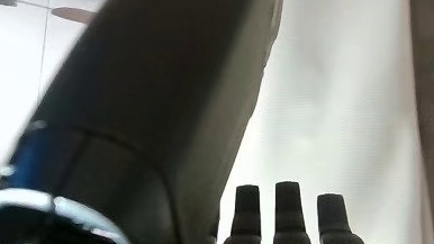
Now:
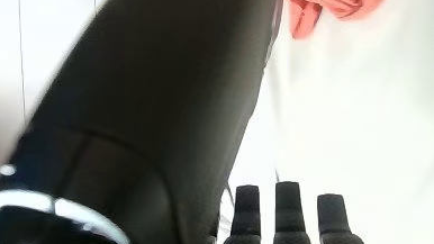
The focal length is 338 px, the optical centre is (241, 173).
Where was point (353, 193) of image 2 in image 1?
out of view
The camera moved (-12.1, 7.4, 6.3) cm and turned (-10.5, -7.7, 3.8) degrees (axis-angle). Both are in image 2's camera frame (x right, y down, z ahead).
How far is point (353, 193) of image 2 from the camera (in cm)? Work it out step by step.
Same point in image 1: out of view, so can't triangulate
Depth by eye ≈ 51.3 cm
